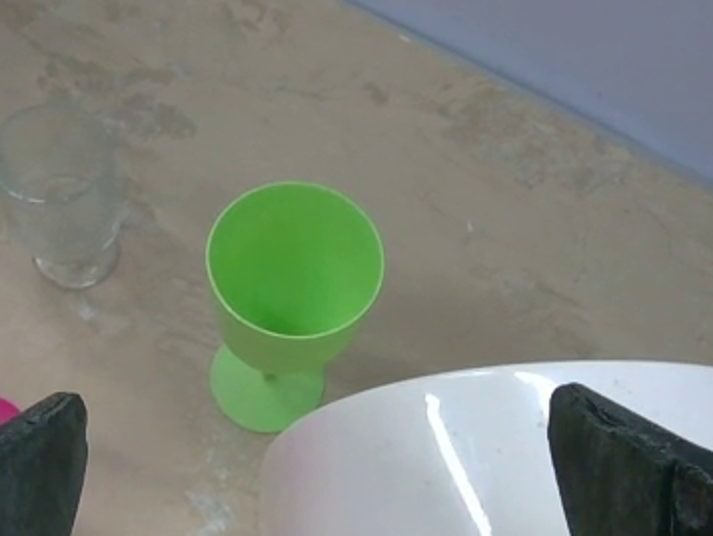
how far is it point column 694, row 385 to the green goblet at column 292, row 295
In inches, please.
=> 9.0 in
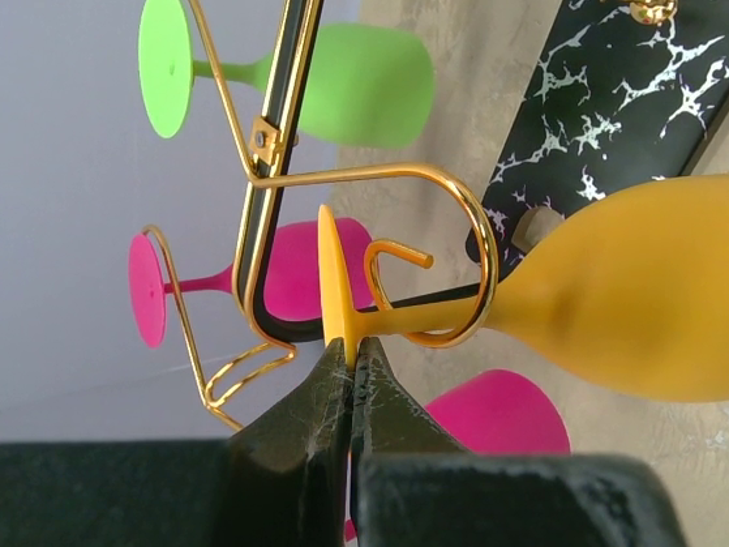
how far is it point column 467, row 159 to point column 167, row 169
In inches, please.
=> 13.0 in
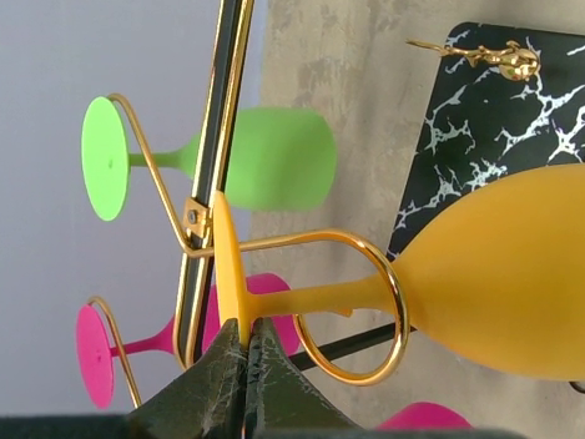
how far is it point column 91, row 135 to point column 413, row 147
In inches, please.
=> 11.6 in
